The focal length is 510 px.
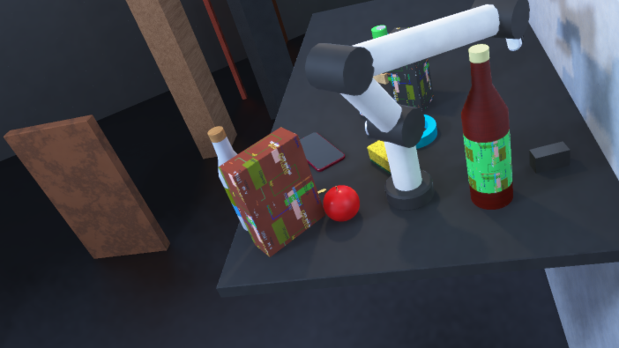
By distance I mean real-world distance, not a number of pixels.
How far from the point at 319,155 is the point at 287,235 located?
0.274 m

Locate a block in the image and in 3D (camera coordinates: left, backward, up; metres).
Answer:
(549, 157), at (-0.450, -0.932, 0.031)

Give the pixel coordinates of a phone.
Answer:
(320, 151)

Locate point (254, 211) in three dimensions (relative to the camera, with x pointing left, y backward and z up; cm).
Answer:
(9.9, -91.4, -6.8)

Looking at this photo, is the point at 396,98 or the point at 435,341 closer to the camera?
the point at 396,98

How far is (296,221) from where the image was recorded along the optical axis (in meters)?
0.985

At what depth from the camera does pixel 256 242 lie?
3.267 ft

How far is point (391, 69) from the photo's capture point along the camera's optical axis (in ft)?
2.587

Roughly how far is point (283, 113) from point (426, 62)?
429 millimetres

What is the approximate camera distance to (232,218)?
263.8cm

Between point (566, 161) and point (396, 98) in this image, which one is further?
point (396, 98)

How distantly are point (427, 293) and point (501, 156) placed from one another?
1.186 m

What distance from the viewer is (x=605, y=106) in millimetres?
898

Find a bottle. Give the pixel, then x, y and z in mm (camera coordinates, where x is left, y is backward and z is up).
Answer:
(487, 136), at (-291, -818, 61)

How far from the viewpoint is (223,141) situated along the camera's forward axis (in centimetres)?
94.5

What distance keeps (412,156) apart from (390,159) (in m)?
0.041

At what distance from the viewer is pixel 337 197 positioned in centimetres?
96.0

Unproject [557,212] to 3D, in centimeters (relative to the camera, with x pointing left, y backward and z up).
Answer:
(-42.9, -86.1, -6.7)

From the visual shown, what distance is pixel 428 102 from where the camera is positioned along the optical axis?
1.255 metres

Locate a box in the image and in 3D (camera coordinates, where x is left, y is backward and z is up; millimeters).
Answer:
(273, 190), at (65, -925, -30)
